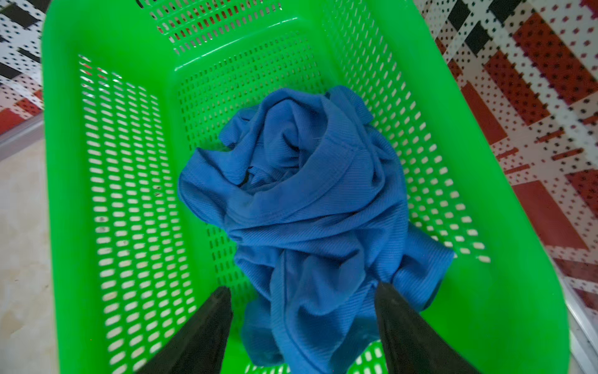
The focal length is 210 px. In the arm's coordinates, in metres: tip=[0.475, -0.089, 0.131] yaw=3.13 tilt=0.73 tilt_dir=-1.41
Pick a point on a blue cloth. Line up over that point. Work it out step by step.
Blue cloth: pixel (304, 194)
Spot straight below the gripper: (309, 284)
Gap right in the picture ≈ -0.004 m
Gap up in the picture ≈ 0.056 m
Picture right, in the arm's axes = (cos(yaw), sin(yaw)) = (cos(3.13), sin(3.13)) = (-1.000, 0.012)
Picture up, in the arm's axes = (-sin(yaw), cos(yaw)) = (-0.012, -1.000)
Move = gap right × picture right + gap up × picture up = -0.004 × (-1.000, 0.012) + 0.056 × (-0.012, -1.000) = (0.003, -0.056) m
New position = tip + move = (0.475, -0.089) + (0.003, -0.056) = (0.478, -0.145) m
Distance to move = √(0.003² + (-0.056)²) = 0.056 m
Already lined up (within 0.02 m)? 0.056 ≥ 0.02, so no
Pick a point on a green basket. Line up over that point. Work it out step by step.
Green basket: pixel (154, 69)
Spot straight below the gripper: (309, 284)
Gap right in the picture ≈ -0.176 m
Gap up in the picture ≈ 0.202 m
Picture right, in the arm's axes = (cos(yaw), sin(yaw)) = (cos(3.13), sin(3.13)) = (-1.000, 0.012)
Picture up, in the arm's axes = (-sin(yaw), cos(yaw)) = (-0.012, -1.000)
Move = gap right × picture right + gap up × picture up = -0.176 × (-1.000, 0.012) + 0.202 × (-0.012, -1.000) = (0.174, -0.204) m
New position = tip + move = (0.475, -0.089) + (0.174, -0.204) = (0.649, -0.293) m
Distance to move = √(0.174² + (-0.204)²) = 0.268 m
Already lined up (within 0.02 m)? 0.268 ≥ 0.02, so no
